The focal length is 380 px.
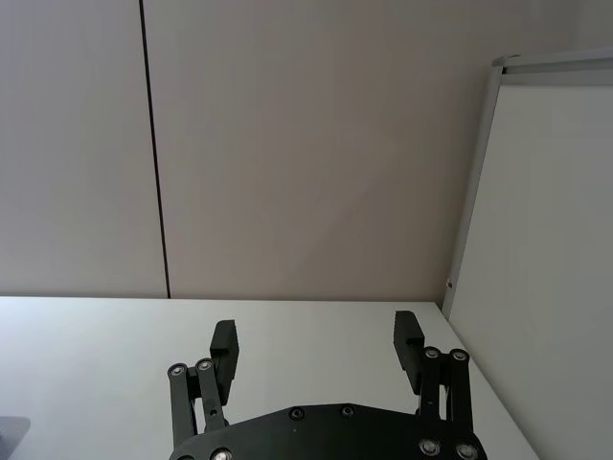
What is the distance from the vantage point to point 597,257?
31.1 centimetres

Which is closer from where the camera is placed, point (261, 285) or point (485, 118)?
point (485, 118)

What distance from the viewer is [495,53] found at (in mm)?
460

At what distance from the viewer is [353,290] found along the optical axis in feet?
1.97

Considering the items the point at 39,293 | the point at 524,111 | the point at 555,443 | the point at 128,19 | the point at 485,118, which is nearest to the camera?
the point at 555,443

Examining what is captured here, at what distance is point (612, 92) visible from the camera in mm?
303

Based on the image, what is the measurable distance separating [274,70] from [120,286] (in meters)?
0.39

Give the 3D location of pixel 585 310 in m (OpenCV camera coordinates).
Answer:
(0.243, 0.069, 0.322)

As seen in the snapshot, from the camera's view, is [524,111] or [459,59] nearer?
[524,111]

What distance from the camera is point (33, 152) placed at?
494 mm

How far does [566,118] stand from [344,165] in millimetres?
254

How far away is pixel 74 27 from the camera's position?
0.44m

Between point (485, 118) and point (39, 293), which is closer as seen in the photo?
point (485, 118)

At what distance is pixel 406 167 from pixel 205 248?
1.024 feet

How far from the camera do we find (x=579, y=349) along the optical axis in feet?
1.07

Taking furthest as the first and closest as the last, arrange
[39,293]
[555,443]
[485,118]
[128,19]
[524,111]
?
[39,293]
[485,118]
[128,19]
[524,111]
[555,443]

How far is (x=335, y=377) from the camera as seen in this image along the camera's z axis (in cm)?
43.6

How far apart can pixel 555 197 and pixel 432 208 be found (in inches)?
7.54

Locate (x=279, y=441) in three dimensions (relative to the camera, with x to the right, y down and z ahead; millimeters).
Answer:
(-7, 59, 105)

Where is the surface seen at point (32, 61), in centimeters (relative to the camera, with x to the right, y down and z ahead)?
(-32.9, -20.4, 45.2)

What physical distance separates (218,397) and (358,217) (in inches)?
17.07

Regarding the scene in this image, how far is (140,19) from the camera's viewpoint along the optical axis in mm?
440

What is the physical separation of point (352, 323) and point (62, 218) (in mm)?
437
